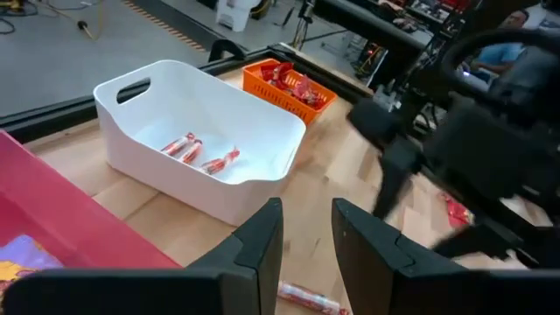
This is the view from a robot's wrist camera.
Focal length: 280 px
Question: Depth comparison between the white bin at pixel (x=201, y=189) and the orange bin at pixel (x=263, y=83): which is farther?
Answer: orange bin

Question: need width of the white bin at pixel (x=201, y=189)
Report lengths in meters. Digits only.
Answer: 0.194

